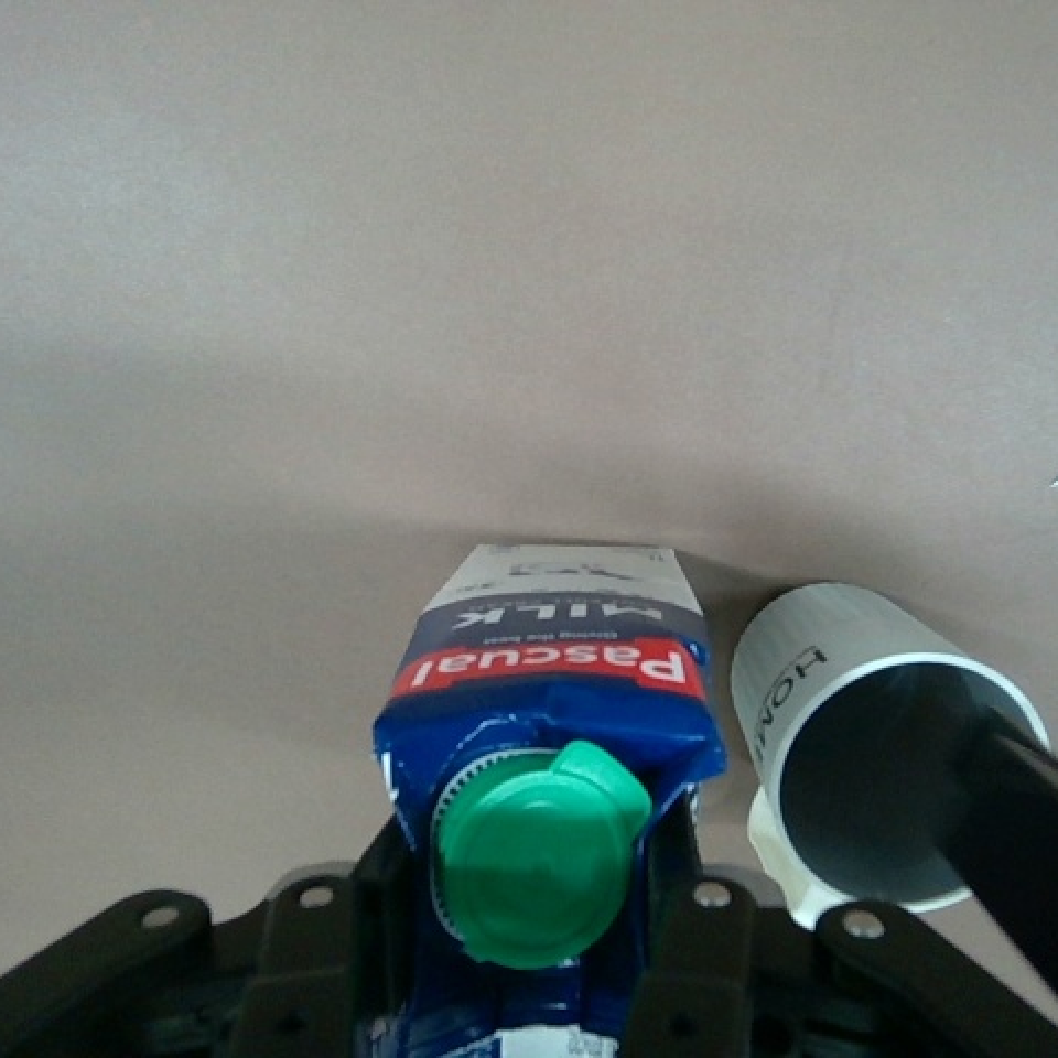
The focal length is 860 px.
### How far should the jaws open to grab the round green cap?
Approx. 3.0 centimeters

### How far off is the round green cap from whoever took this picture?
Approx. 12.7 centimeters

